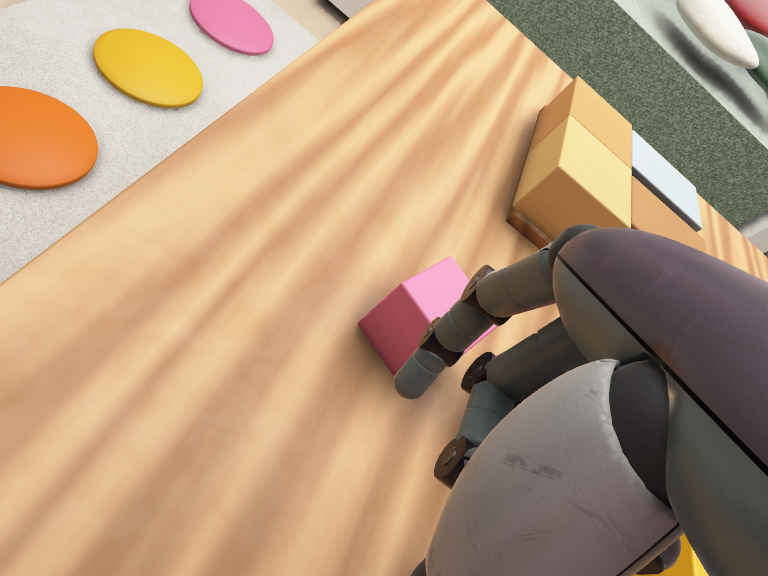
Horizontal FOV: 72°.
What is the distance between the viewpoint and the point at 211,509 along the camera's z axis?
0.24 metres

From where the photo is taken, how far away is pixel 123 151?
1.23m

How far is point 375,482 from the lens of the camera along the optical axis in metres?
0.29

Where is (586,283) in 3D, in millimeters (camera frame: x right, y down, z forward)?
(39, -1, 103)

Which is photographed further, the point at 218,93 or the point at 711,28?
the point at 711,28

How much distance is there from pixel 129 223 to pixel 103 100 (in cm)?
119.1

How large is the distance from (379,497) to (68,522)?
0.15 m

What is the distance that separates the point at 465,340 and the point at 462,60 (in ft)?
1.78

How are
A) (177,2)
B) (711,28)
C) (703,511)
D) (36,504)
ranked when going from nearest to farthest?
(703,511)
(36,504)
(177,2)
(711,28)

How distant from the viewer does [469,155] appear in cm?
53.4

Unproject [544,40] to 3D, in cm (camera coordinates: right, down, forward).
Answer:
(58.9, -90.8, 193.2)

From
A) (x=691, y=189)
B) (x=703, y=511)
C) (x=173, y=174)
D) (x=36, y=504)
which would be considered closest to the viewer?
(x=703, y=511)

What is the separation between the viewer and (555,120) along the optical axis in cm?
56.4

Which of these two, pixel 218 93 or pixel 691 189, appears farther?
pixel 218 93

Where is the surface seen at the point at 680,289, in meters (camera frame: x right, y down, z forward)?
(0.047, 0.000, 0.084)

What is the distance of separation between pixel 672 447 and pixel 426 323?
0.774 ft

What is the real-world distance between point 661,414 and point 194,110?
5.026 ft

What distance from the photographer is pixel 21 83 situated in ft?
3.86

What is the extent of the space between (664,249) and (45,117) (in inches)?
52.89

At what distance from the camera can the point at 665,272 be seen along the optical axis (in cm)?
8.9

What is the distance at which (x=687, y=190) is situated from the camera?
613 mm

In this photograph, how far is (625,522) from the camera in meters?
0.07

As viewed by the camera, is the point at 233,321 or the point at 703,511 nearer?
the point at 703,511
